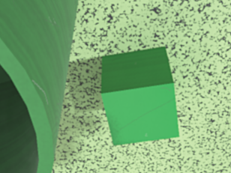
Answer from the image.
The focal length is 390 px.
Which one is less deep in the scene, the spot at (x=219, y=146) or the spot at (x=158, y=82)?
the spot at (x=158, y=82)
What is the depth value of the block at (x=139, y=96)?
approx. 137 millimeters
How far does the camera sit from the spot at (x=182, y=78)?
approx. 164 millimeters
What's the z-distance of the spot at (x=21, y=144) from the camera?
approx. 115 millimeters
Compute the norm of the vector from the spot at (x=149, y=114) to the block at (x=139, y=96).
approx. 9 millimeters
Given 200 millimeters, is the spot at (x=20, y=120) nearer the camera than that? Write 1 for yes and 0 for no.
1
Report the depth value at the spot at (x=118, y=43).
approx. 153 millimeters
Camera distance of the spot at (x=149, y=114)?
approx. 141 millimeters
